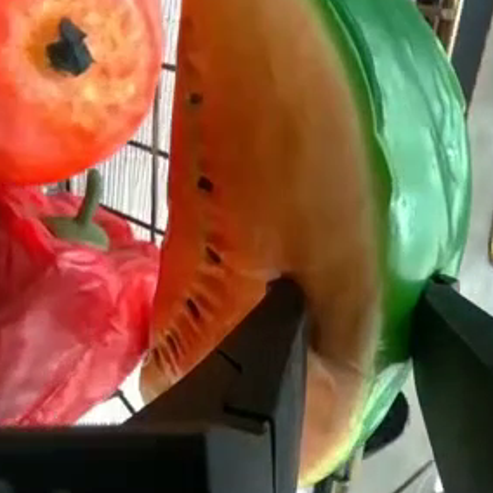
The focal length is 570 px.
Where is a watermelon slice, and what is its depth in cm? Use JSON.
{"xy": [318, 188], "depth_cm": 9.2}
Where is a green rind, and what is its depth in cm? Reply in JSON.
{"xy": [384, 40], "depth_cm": 8.7}
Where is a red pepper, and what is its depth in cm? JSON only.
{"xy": [49, 268], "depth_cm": 14.9}
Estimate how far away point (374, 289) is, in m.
0.089
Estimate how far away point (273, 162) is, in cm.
9.6
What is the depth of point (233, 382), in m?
0.066
